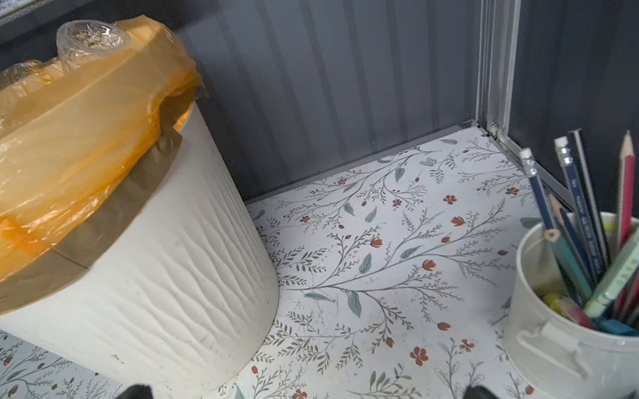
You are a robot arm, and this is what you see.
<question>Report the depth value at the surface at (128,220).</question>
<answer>~8.2 inches</answer>
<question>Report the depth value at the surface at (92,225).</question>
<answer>~7.5 inches</answer>
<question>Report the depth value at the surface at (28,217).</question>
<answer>~6.6 inches</answer>
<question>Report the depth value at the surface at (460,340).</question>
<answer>~12.2 inches</answer>
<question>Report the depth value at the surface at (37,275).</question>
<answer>~7.3 inches</answer>
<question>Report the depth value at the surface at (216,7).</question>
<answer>~17.1 inches</answer>
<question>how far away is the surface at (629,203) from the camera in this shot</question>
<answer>~8.8 inches</answer>
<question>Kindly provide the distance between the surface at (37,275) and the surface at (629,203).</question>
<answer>~15.2 inches</answer>
